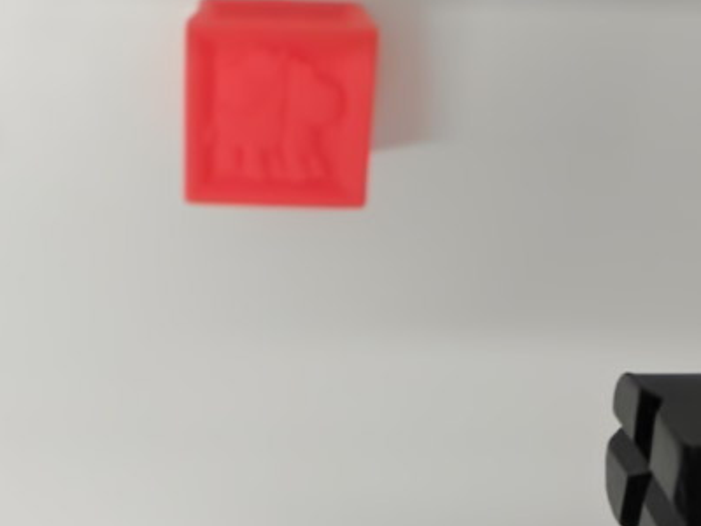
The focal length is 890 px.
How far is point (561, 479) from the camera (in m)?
0.34
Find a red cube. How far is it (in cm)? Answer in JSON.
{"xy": [281, 85], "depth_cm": 25.1}
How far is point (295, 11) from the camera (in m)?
0.29
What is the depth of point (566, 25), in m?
0.29
